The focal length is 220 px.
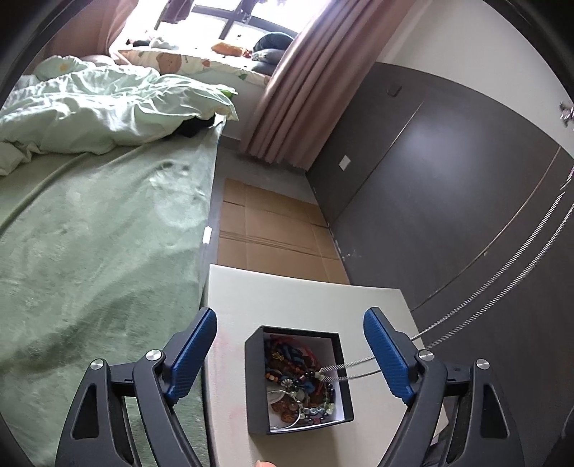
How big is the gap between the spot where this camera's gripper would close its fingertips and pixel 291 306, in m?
0.202

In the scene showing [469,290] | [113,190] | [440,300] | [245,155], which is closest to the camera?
[113,190]

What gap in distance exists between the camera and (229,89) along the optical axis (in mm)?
936

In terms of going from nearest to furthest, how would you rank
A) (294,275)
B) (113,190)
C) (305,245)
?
(113,190) → (294,275) → (305,245)

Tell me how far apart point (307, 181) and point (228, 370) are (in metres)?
1.722

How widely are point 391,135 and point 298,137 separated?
73.3 cm

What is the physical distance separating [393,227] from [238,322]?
89.9 cm

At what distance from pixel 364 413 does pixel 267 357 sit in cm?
18.1

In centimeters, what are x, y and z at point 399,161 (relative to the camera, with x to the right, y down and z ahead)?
(55.6, -44.2, 95.1)

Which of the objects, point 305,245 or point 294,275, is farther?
point 305,245

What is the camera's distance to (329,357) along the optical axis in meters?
0.247

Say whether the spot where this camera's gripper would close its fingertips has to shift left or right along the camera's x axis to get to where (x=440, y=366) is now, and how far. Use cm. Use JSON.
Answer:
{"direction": "right", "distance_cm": 5.9}

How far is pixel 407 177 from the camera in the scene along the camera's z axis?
89.7 centimetres

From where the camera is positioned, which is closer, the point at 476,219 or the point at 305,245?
the point at 476,219

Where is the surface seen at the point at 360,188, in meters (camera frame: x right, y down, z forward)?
(0.414, -0.356, 1.201)

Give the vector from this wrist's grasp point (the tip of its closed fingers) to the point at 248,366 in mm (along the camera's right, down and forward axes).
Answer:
(-44, 96, 91)

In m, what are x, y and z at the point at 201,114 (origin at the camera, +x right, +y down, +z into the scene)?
(-0.259, -0.404, 0.533)

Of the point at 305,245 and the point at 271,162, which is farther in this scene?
the point at 271,162

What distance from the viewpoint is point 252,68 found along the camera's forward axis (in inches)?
46.28

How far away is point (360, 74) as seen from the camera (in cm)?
116.9

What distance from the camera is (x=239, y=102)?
4.275ft

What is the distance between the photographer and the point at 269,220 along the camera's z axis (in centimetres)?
120.3

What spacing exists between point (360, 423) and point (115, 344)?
0.332 m

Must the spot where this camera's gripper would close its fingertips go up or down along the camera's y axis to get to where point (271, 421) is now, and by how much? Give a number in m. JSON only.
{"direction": "down", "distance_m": 0.156}

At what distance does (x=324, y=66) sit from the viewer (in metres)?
1.076

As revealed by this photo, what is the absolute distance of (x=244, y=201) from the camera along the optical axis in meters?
1.211

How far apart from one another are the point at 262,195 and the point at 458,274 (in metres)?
1.129
